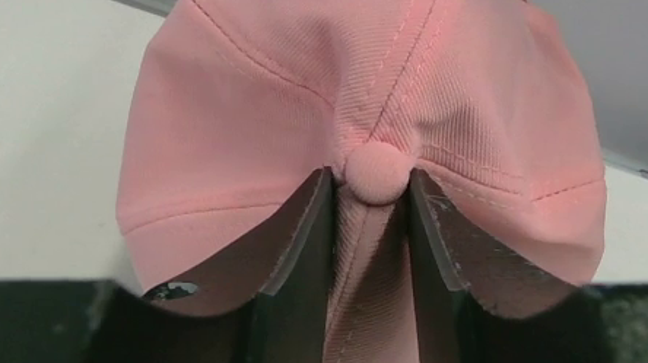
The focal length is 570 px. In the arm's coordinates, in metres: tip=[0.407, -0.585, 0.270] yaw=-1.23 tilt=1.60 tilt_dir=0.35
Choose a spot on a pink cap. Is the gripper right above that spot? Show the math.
Pink cap: at (343, 21)
Spot straight below the gripper: (369, 182)
Error right in the picture ≈ -0.013 m
Error up in the picture ≈ 0.032 m
Picture right, in the arm's axes = (cos(yaw), sin(yaw)) = (cos(-1.23), sin(-1.23)) = (0.334, -0.942)
Picture up, in the arm's axes = (-sin(yaw), cos(yaw)) = (0.942, 0.334)
Move = error right × picture right + error up × picture up = -0.013 × (0.334, -0.942) + 0.032 × (0.942, 0.334) = (0.026, 0.023) m
New position = tip + move = (0.407, -0.585) + (0.026, 0.023) = (0.433, -0.562) m
Length of the move = √(0.026² + 0.023²) = 0.035 m
Lined up (within 0.02 m)? 0.035 ≥ 0.02, so no
